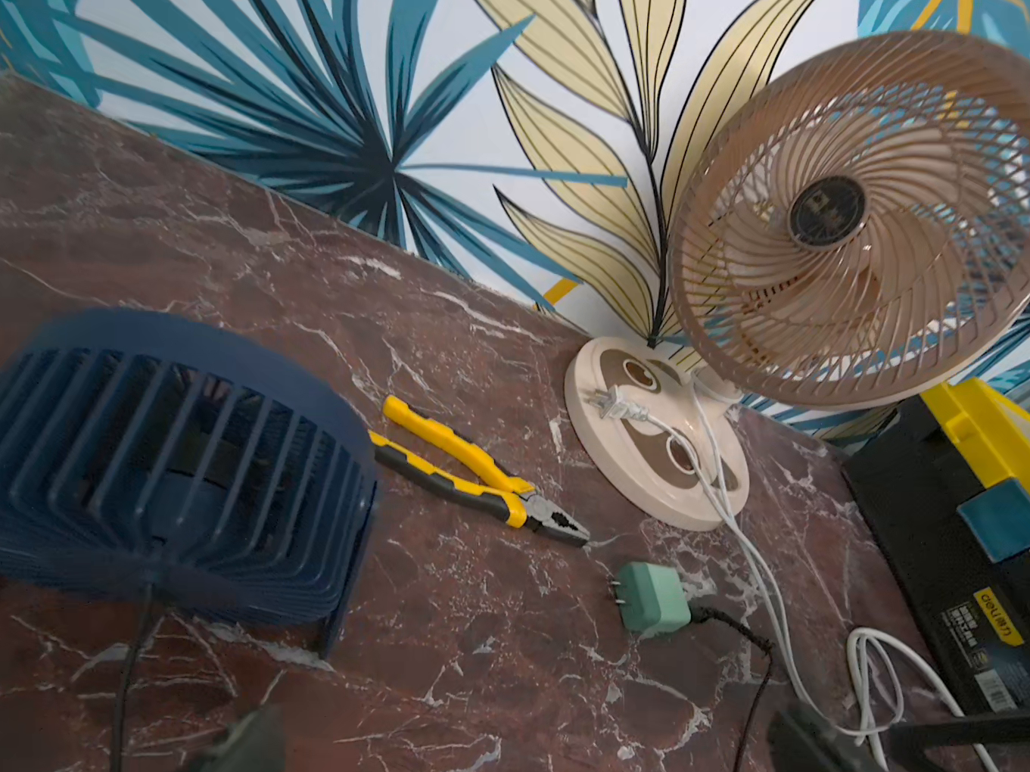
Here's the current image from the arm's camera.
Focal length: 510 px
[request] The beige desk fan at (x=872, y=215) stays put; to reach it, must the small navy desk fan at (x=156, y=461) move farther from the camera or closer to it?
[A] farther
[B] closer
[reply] [A]
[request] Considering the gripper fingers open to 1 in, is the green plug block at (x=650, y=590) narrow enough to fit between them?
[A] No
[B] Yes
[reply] [A]
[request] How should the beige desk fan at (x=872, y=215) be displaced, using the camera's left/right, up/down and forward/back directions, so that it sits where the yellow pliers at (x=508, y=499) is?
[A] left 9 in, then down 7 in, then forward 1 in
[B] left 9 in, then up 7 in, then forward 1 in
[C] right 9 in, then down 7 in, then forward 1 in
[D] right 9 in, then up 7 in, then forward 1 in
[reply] [A]
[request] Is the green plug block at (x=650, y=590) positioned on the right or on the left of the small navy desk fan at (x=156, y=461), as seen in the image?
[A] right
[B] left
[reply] [A]
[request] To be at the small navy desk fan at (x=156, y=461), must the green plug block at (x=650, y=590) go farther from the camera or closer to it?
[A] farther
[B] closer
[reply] [B]
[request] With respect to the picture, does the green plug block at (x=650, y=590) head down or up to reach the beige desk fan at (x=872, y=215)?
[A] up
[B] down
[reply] [A]
